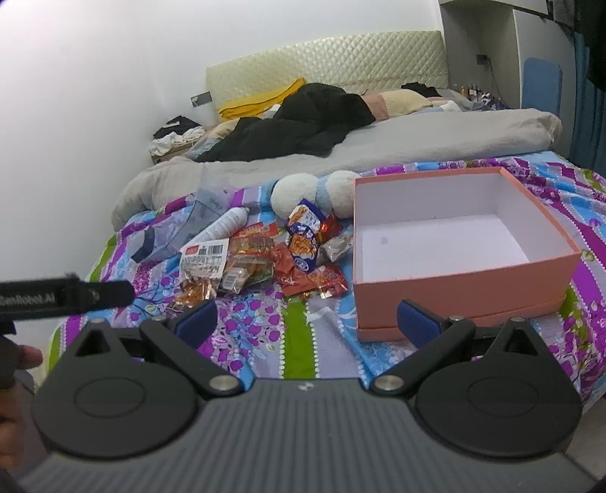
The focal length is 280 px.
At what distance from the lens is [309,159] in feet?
2.948

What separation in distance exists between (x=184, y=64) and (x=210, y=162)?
151.3 centimetres

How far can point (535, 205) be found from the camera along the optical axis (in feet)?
1.230

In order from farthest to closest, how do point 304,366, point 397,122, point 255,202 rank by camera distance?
point 397,122 > point 255,202 > point 304,366

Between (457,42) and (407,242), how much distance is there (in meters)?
2.067

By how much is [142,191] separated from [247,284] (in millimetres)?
691

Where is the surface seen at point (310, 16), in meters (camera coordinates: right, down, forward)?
(0.022, -1.603, 1.618)

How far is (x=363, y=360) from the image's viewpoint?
0.353m

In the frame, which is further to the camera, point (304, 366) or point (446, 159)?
point (446, 159)

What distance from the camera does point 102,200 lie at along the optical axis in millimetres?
1256

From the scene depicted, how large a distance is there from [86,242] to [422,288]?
58.68 inches

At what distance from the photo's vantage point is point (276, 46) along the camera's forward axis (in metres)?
1.752

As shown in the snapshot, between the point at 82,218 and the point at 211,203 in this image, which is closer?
the point at 211,203

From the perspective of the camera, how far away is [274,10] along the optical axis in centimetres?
158.6

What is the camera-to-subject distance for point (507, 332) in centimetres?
6.8

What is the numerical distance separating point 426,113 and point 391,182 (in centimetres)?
70.0

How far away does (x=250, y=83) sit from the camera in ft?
5.998

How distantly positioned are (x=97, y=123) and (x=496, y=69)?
277.8cm

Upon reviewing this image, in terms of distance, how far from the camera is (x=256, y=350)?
0.389 meters

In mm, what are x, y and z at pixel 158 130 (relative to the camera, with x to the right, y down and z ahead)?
(-1144, -796, 1830)

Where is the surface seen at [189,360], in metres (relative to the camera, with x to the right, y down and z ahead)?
(-0.031, 0.033, 0.063)

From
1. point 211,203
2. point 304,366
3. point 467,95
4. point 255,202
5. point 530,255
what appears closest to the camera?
point 304,366

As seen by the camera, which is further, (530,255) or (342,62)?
(342,62)
